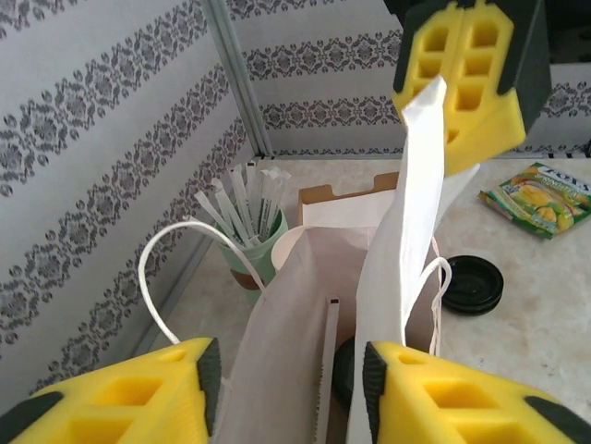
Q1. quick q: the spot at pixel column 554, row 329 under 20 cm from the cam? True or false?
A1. false

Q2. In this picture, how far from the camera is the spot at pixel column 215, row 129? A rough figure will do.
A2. The spot at pixel column 215, row 129 sits about 81 cm away.

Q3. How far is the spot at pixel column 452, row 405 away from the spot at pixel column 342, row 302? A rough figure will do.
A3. Looks like 33 cm.

